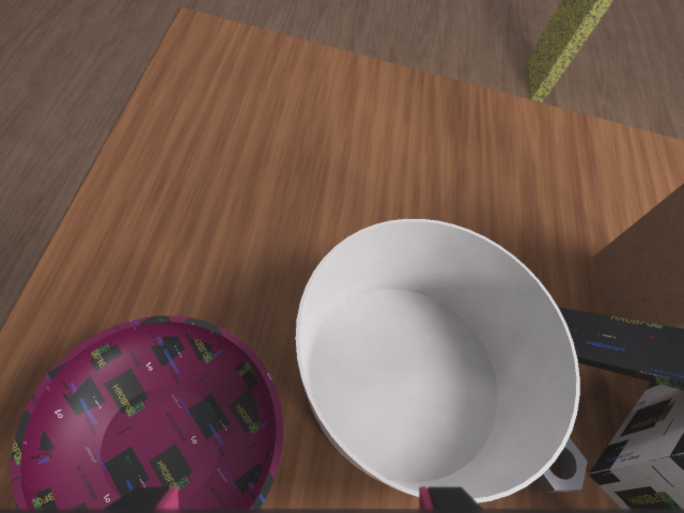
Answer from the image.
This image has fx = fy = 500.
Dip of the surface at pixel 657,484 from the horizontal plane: 90°
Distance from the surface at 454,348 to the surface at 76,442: 245 millimetres
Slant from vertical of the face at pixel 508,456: 13°
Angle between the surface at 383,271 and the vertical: 13°
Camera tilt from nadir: 32°
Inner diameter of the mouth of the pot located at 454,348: 162 millimetres
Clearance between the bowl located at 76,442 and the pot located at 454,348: 15 millimetres
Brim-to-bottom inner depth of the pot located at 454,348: 69 millimetres
